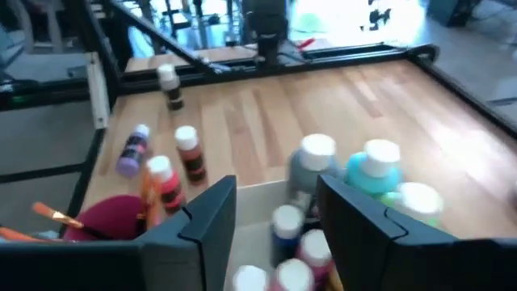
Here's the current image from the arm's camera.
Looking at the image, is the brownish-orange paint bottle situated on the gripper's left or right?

left

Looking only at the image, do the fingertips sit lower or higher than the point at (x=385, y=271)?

Higher.

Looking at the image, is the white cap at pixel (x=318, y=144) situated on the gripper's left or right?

right

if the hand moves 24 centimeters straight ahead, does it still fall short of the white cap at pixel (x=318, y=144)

No.

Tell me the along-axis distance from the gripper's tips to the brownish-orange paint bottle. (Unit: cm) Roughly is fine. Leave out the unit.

23

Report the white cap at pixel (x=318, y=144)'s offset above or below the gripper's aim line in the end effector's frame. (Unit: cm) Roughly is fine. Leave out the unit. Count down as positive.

3

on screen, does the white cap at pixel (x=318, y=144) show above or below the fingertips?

Above.

